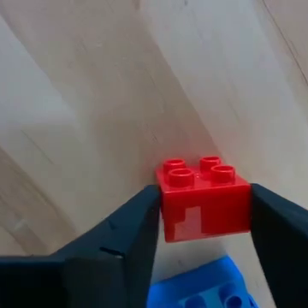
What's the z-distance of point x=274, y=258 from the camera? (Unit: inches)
3.3 inches.
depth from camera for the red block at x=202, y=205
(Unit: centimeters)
9.8 centimeters.
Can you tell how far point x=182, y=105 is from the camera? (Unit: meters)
0.125 meters.
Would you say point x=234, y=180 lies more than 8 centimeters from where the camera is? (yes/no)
Yes.
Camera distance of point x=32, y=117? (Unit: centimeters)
12.0 centimeters.
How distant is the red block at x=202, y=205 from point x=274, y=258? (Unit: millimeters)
29 millimeters.
